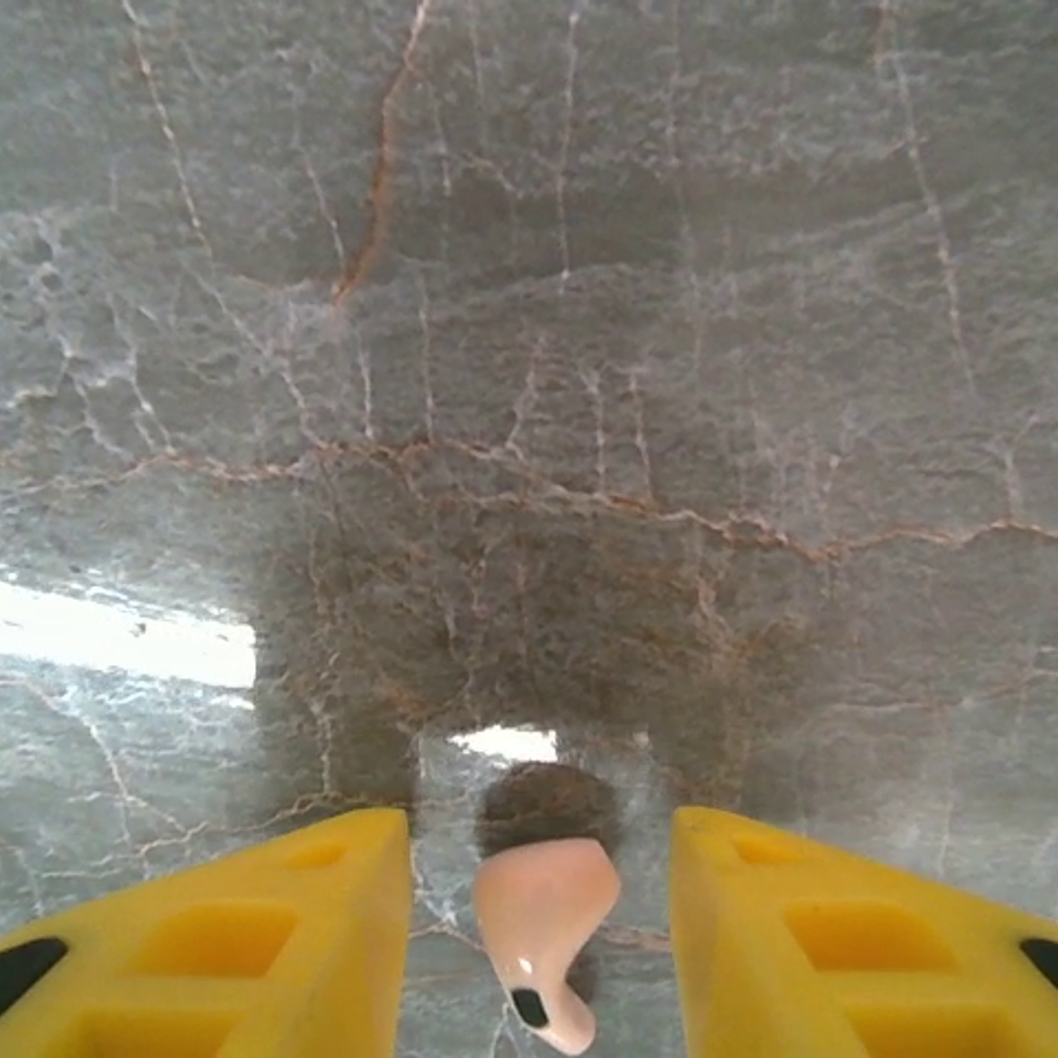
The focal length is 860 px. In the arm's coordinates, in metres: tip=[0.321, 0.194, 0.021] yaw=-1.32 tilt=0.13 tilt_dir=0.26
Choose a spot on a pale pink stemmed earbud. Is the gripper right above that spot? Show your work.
Pale pink stemmed earbud: pixel (547, 900)
Where the gripper would land: (541, 812)
Error right in the picture ≈ 0.000 m
Error up in the picture ≈ -0.006 m
Picture right, in the arm's axes = (cos(yaw), sin(yaw)) = (cos(-1.32), sin(-1.32)) = (0.248, -0.969)
Picture up, in the arm's axes = (-sin(yaw), cos(yaw)) = (0.969, 0.248)
Move = error right · picture right + error up · picture up = 0.000 · (0.248, -0.969) + (-0.006) · (0.969, 0.248) = (-0.006, -0.001) m
Goal = tip + move = (0.321, 0.194) + (-0.006, -0.001) = (0.315, 0.193) m
Distance to move = √((-0.006)² + (-0.001)²) = 0.006 m
Lined up (within 0.02 m)? 0.006 < 0.02, so yes
